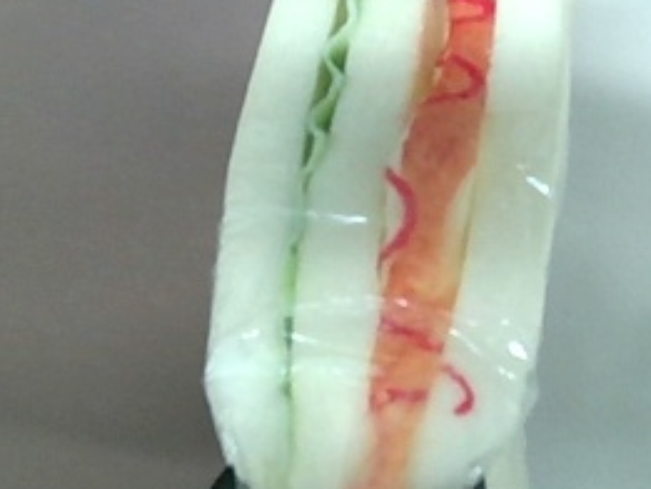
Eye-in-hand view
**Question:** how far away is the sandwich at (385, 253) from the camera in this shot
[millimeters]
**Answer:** 122 mm

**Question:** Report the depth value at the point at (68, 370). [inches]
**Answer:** 11.8 in

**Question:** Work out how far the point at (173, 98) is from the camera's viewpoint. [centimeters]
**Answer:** 27.1 cm

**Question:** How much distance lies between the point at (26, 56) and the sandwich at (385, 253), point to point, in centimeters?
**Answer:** 18.4 cm

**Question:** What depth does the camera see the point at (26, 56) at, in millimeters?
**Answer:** 274 mm

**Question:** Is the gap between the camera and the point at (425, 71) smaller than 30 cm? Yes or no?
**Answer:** yes

